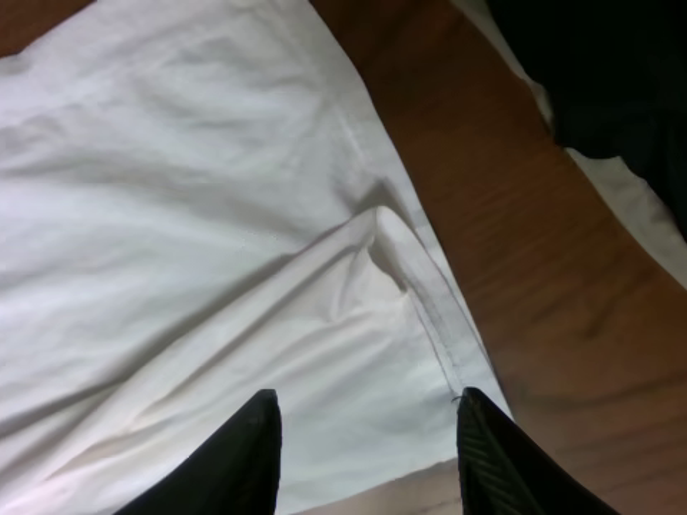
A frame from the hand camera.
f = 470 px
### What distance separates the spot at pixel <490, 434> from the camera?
I'd estimate 7.3 centimetres.

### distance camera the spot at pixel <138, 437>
Somewhere near 27.2 centimetres.

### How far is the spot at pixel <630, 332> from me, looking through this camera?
Close to 24.3 centimetres.

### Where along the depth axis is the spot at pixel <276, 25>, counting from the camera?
The depth is 24.5 centimetres.

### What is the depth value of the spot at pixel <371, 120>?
It's about 24.6 centimetres away.

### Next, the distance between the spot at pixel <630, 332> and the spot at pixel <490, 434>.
Looks like 21.7 centimetres.

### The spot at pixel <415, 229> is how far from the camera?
The depth is 24.9 centimetres.

